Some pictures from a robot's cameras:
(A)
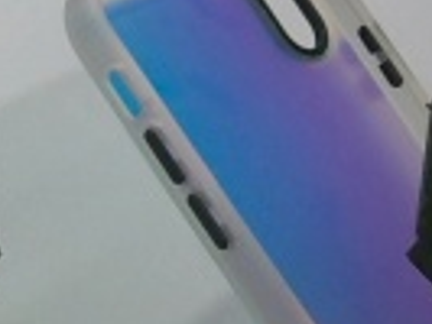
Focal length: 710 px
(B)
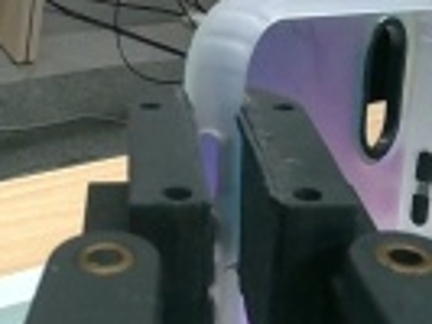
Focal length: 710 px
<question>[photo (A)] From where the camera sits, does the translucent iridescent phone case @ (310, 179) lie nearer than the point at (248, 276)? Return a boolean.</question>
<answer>False</answer>
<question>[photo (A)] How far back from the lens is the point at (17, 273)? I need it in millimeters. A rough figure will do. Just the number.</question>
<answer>233</answer>
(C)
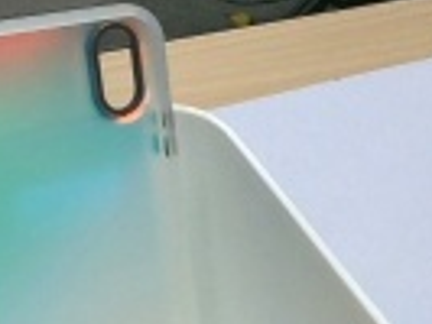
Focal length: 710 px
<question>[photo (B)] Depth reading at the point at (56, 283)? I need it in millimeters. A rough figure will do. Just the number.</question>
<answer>70</answer>
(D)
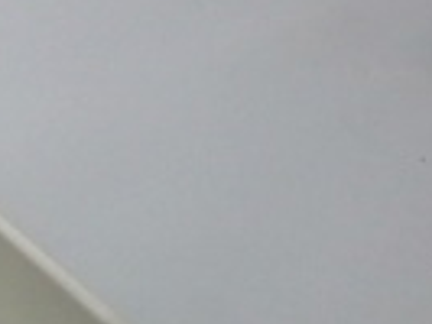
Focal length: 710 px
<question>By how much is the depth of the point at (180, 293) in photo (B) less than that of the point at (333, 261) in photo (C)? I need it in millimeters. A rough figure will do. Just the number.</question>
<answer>109</answer>
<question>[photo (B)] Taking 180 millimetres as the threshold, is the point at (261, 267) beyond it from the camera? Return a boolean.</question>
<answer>False</answer>
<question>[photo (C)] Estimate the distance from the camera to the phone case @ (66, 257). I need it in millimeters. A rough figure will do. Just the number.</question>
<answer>225</answer>
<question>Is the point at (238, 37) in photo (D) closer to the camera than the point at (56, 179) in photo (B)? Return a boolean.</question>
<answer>True</answer>
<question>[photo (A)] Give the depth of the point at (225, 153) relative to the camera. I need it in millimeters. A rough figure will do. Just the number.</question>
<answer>141</answer>
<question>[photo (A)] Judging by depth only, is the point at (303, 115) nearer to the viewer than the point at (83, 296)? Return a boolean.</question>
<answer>True</answer>
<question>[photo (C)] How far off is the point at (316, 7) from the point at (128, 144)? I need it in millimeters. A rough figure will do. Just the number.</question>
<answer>1397</answer>
